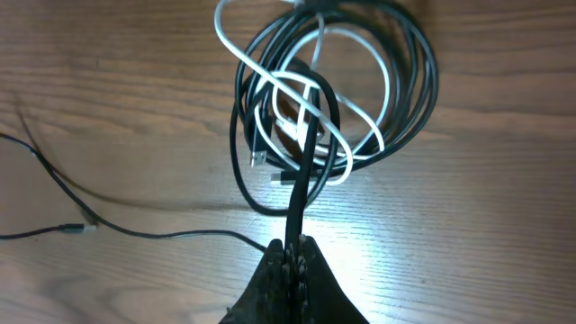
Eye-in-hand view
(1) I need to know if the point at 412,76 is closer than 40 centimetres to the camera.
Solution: yep
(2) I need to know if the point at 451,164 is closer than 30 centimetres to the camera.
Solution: yep
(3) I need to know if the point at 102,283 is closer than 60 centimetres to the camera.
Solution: yep
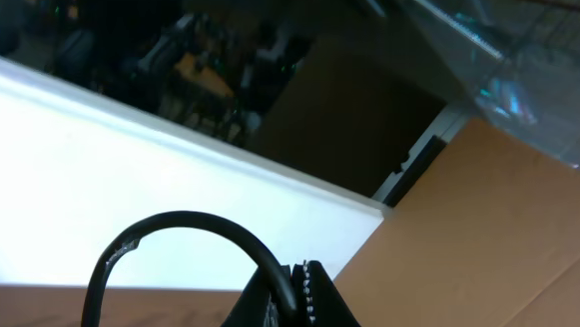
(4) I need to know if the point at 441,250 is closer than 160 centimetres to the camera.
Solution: yep
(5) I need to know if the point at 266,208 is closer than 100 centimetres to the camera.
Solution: yep
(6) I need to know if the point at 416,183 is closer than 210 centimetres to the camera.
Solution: yep
